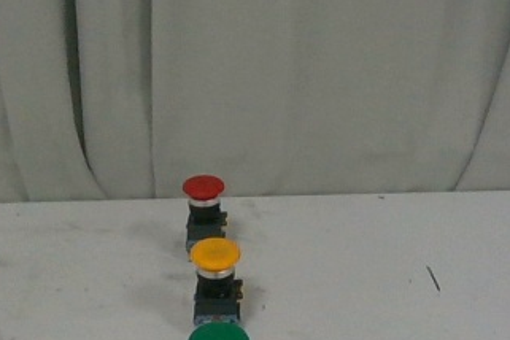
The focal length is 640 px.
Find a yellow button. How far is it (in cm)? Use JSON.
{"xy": [213, 255], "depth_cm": 47.3}
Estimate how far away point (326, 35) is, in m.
0.588
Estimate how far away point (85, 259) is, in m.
0.609
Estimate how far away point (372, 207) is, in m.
0.679
